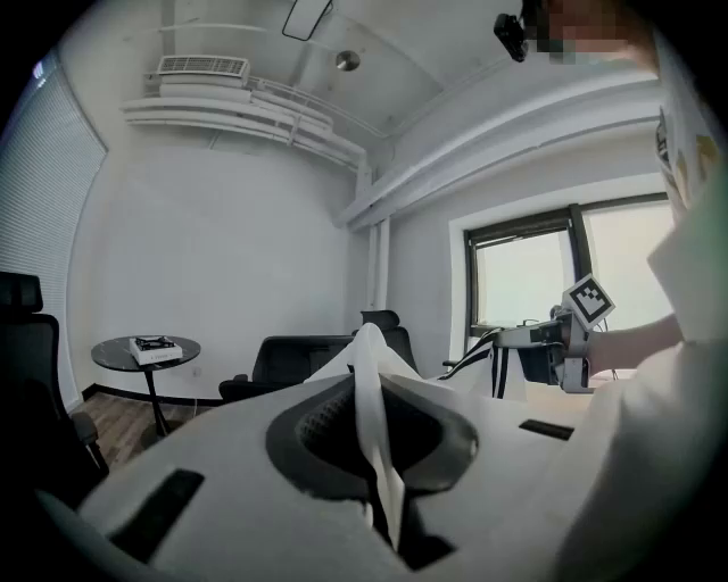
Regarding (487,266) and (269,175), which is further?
(269,175)

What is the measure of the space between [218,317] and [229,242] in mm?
726

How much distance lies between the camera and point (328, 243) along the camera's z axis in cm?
197.4

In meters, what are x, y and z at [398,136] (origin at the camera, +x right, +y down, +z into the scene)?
(0.420, -1.858, 1.657)

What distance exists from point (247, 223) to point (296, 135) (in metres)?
1.082

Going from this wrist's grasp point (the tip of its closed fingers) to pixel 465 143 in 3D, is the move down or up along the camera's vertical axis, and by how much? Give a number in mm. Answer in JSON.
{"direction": "up", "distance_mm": 1030}

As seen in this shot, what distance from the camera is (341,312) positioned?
6.643ft

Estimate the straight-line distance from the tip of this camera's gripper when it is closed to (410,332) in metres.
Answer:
1.551

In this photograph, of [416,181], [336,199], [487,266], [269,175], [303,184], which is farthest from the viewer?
[336,199]

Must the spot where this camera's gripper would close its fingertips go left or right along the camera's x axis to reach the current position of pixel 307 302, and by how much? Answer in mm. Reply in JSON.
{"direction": "left", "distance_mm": 620}

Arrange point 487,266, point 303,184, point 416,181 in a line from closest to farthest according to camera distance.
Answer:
point 416,181 < point 487,266 < point 303,184

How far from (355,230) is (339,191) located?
0.598m

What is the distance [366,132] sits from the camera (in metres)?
1.780

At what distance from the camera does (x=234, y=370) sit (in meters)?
1.352

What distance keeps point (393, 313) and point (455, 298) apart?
1.745ft

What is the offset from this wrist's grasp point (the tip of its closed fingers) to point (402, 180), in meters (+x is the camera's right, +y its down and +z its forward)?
(0.277, -0.876, 1.035)

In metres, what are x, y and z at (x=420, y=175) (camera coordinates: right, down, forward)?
(0.444, -0.903, 1.176)

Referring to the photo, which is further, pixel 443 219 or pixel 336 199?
pixel 336 199

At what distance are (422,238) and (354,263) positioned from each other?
92.2cm

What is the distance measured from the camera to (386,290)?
1.718 meters

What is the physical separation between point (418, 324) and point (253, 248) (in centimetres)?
175.7

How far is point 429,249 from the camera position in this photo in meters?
1.493

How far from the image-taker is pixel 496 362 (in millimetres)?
226

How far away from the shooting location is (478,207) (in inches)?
45.36

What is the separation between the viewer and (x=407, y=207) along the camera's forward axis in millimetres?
1659

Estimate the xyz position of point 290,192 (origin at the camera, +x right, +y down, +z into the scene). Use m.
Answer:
(-0.845, -1.118, 1.735)
